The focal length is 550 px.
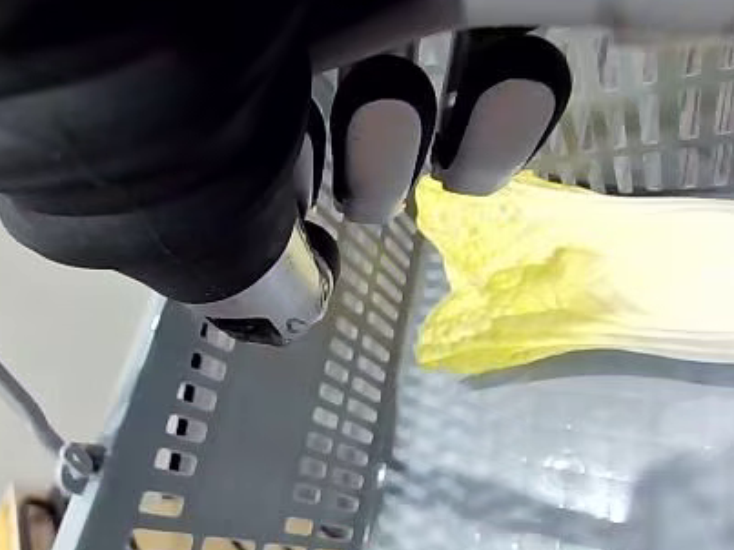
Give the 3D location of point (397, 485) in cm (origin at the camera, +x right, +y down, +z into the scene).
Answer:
(1.6, 11.9, 31.7)

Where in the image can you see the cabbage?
[660,283]

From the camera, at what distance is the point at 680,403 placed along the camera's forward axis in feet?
0.917

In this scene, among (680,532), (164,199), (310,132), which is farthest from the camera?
(680,532)

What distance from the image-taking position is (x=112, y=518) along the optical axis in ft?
0.592

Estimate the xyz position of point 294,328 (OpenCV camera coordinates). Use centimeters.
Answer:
(-1.5, 1.1, 11.2)

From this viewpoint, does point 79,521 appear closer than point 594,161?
Yes

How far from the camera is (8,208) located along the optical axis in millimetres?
63

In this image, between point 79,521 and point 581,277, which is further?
point 581,277

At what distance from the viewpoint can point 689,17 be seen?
0.075 metres

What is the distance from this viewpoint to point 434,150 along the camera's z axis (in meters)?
0.114

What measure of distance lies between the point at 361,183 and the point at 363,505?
24.9 centimetres

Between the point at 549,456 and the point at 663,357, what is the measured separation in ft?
0.236

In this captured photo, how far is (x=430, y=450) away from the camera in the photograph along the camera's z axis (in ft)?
1.041

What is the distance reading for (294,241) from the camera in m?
0.088

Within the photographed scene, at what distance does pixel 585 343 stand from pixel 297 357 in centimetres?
14.1

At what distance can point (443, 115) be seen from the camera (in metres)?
0.107

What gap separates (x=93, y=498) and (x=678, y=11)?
0.198 metres
